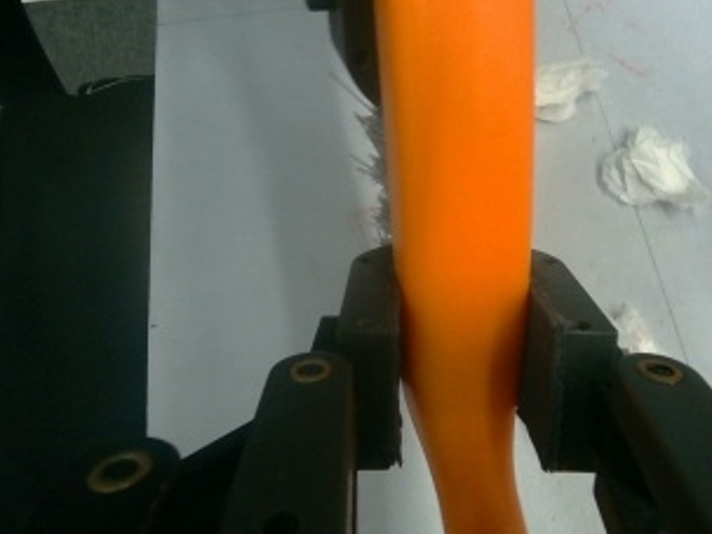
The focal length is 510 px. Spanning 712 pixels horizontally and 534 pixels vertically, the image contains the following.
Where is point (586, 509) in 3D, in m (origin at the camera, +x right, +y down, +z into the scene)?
(0.079, 0.083, 0.167)

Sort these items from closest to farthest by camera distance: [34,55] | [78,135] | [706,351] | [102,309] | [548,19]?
[706,351]
[548,19]
[102,309]
[78,135]
[34,55]

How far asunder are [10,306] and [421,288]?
270mm

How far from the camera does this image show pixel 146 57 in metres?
0.921

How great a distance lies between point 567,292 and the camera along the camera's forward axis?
0.271 feet

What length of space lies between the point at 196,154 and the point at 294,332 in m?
0.092

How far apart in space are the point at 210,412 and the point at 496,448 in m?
0.127

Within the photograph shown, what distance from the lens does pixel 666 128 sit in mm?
213

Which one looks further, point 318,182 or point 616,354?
point 318,182

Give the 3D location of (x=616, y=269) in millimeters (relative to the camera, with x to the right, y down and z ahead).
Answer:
(104, 1, 194)

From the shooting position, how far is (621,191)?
0.667 ft

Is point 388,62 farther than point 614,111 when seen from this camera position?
No

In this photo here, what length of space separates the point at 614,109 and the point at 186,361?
8.23 inches

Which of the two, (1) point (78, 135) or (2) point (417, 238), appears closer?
(2) point (417, 238)

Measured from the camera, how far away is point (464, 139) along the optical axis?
77 millimetres

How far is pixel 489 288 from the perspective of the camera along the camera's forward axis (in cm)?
8.3

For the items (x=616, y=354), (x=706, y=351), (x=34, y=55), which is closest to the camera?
(x=616, y=354)

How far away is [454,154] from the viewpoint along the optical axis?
78mm

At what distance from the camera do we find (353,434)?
6.2 cm

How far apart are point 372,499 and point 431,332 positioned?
11.2 centimetres

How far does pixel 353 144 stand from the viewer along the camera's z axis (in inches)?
8.77

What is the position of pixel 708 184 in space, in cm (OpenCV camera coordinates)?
(15.0, -3.5, 20.3)

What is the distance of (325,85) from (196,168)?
2.68 inches
